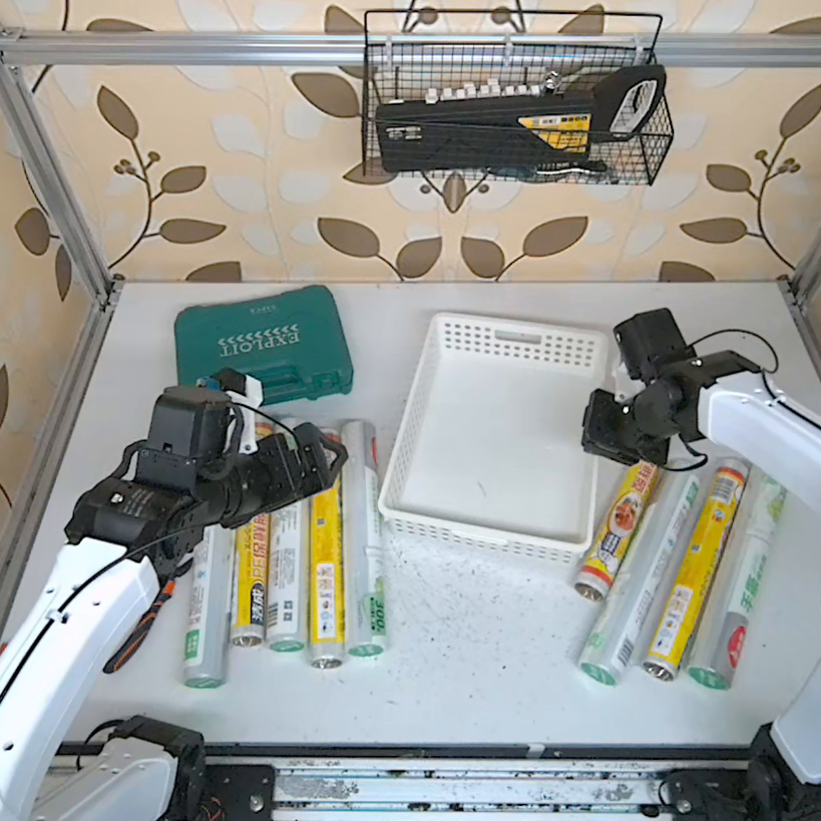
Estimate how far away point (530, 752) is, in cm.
80.7
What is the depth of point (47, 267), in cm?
113.9
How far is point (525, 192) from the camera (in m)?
1.126
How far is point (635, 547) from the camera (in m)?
0.903
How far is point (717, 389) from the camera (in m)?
0.647
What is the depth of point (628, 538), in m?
0.914
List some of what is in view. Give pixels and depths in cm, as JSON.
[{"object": "black yellow tool in basket", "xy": [562, 120], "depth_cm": 82.1}, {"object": "aluminium base rail", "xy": [316, 807], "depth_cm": 76.7}, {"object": "green white roll", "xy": [737, 579], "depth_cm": 86.9}]
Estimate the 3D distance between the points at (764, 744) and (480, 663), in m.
0.300
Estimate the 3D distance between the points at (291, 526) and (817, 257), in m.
0.930
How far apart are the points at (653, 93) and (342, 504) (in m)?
0.625
